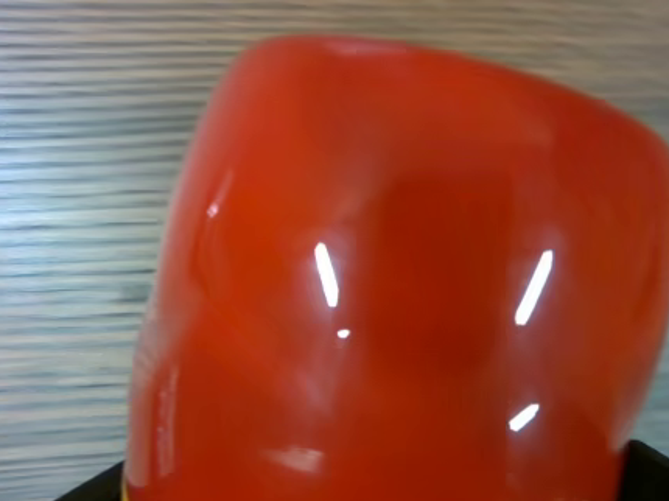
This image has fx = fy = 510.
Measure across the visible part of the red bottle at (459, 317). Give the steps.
Actual size ≈ 10.4 cm
Edge pixels: (156, 290), (664, 336)
Size in the image = √((664 − 156)² + (336 − 290)²) = 510 px
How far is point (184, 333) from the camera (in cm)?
8.8
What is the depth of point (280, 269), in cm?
8.8
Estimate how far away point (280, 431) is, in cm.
8.3
